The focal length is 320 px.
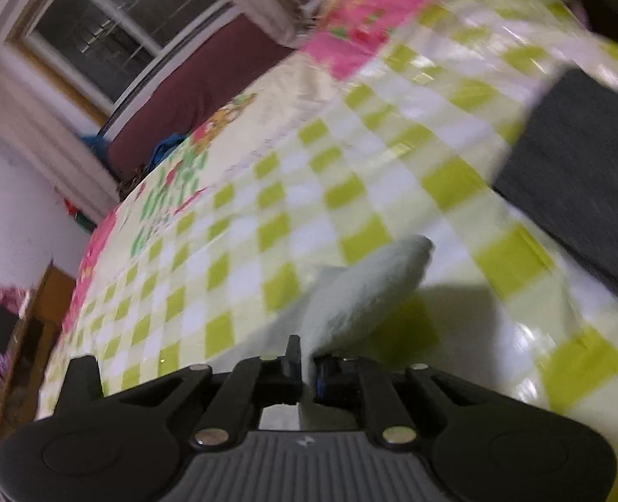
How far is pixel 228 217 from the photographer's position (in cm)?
55.2

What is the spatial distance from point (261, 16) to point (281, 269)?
74.54 inches

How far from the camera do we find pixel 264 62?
175.8cm

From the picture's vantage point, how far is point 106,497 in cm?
3.1

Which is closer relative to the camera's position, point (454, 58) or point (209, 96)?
point (454, 58)

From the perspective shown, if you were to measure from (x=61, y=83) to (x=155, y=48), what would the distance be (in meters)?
0.841

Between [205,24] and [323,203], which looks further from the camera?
[205,24]

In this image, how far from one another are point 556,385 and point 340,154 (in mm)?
411

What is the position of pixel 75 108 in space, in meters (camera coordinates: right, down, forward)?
(-1.824, -1.158, 1.822)

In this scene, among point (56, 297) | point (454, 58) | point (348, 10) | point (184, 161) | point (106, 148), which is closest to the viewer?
point (454, 58)

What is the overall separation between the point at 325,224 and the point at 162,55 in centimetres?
226.3

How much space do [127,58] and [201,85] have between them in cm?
82.2

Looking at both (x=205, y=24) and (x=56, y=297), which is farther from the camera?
(x=205, y=24)

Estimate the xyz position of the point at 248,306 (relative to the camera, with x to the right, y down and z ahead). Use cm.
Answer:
(-7.3, 6.6, 37.3)

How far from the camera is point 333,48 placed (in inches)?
26.04

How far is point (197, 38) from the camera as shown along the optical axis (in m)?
1.708

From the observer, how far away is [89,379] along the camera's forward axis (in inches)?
19.07

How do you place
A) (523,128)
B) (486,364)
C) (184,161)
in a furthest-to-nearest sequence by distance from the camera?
(184,161), (523,128), (486,364)

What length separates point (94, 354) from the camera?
22.54 inches

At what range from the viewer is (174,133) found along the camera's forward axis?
197.9 centimetres

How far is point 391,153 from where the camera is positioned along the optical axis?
37.7cm

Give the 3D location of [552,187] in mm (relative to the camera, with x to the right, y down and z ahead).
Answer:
(190, -53, 192)

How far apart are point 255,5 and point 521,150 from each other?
196.8 centimetres
